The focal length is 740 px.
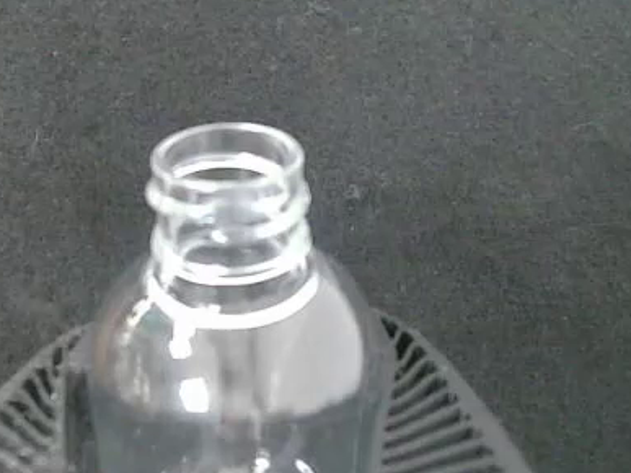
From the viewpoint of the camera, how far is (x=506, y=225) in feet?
0.704

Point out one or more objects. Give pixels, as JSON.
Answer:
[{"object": "uncapped clear bottle", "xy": [225, 256]}]

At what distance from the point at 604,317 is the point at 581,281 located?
1.1cm

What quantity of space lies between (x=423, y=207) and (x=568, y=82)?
0.199 ft

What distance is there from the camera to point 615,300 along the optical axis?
0.682 feet

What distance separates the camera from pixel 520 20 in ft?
0.789

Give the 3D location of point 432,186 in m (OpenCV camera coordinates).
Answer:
(0.033, -0.014, 0.218)

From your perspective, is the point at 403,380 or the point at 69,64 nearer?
the point at 403,380

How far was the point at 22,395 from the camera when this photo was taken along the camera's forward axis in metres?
0.109

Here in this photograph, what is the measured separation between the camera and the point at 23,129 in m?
0.219

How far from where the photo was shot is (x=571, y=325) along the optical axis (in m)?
0.205

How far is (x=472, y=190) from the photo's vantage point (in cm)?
21.8

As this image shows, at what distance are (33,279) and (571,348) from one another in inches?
5.76

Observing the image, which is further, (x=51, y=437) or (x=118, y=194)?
(x=118, y=194)

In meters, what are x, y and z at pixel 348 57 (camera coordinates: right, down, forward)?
(0.010, -0.055, 0.233)

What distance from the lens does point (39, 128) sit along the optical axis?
219mm

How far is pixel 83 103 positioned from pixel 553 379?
155mm
